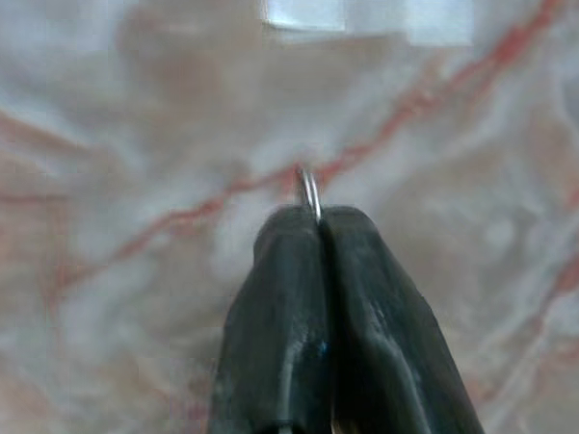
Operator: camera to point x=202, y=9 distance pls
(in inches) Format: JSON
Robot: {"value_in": 6}
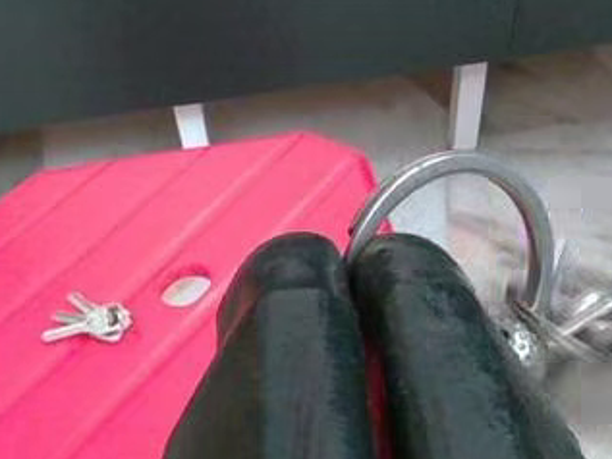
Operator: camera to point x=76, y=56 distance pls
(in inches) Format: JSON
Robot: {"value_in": 35}
